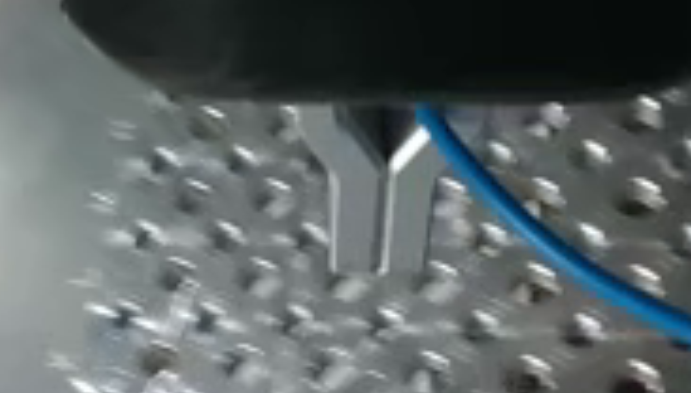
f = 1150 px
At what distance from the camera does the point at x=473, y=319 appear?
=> Approximately 24.0 cm.
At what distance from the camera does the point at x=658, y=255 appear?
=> Approximately 23.6 cm.
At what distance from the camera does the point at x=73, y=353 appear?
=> Approximately 25.7 cm.
